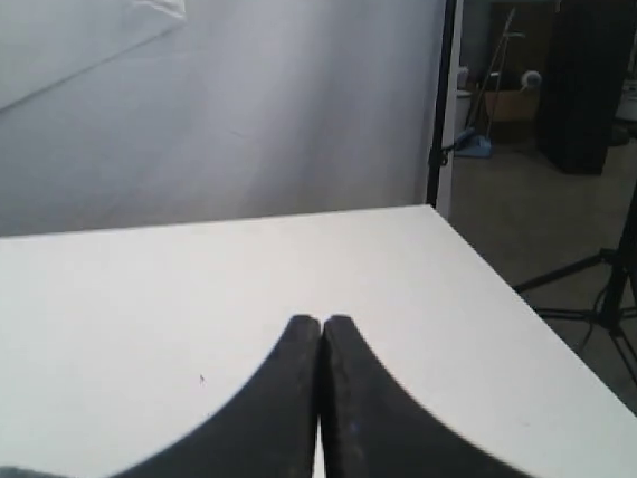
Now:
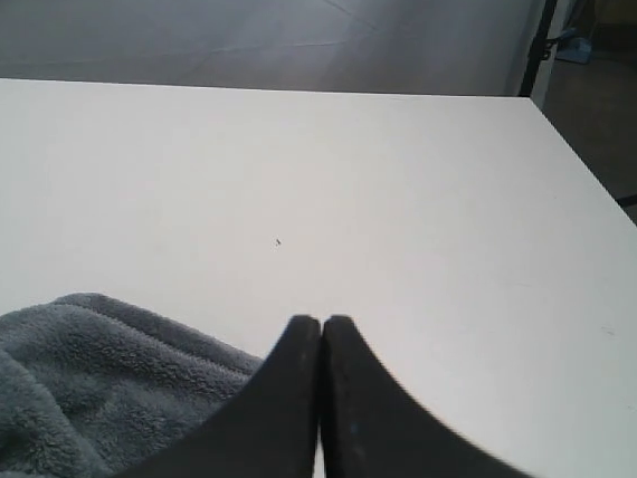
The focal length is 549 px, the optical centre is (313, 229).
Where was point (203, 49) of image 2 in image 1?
[123, 191]
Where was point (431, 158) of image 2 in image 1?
[343, 278]
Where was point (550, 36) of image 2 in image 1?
[444, 144]
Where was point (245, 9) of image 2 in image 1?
[160, 151]
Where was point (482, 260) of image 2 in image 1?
[398, 378]
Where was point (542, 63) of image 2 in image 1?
[442, 168]
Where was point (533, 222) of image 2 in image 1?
[442, 331]
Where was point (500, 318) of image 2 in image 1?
hidden
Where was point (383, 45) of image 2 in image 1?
[296, 168]
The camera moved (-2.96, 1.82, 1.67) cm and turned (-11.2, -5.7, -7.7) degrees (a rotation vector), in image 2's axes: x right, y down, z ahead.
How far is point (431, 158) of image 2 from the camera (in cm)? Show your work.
Match in image 1: (343, 278)
Lens distortion: small
With the camera's turn undone = (343, 278) rotated by (11.2, 5.7, 7.7) degrees = (399, 178)
Disparity in x = 399 - 431 = -32 px
Pixels from centre = 399 - 313 = 86 px
Depth = (focal length * move right - pixels from centre * move ahead) / disparity = (549 * (-2.96) - 86 * 1.67) / (-32) = (-1625.04 - 143.62) / (-32) = -1768.66 / (-32) = 55.3 cm
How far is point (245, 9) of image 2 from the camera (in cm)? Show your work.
Match in image 1: (160, 151)
Lens distortion: small
With the camera's turn undone = (160, 151) rotated by (11.2, 5.7, 7.7) degrees = (231, 23)
Disparity in x = 231 - 245 = -14 px
Pixels from centre = 231 - 313 = -82 px
Depth = (focal length * move right - pixels from centre * move ahead) / disparity = (549 * (-2.96) - (-82) * 1.67) / (-14) = (-1625.04 - (-136.94)) / (-14) = -1488.1 / (-14) = 106.3 cm
